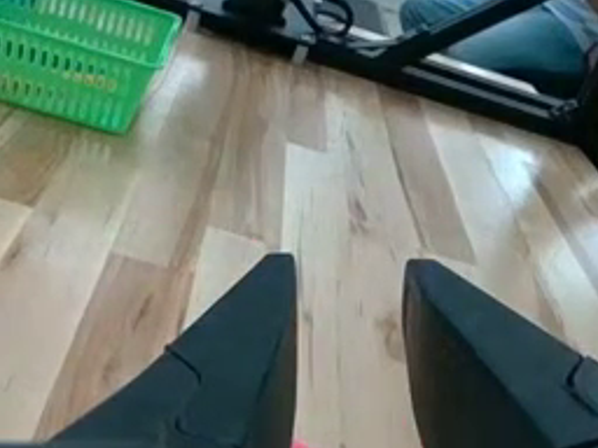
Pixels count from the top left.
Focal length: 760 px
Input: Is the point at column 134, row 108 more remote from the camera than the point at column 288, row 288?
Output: yes
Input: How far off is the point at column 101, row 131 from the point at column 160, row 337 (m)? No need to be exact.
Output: 0.19
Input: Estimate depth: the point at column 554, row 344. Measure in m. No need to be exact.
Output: 0.08
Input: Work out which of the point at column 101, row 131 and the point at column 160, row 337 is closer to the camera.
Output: point at column 160, row 337
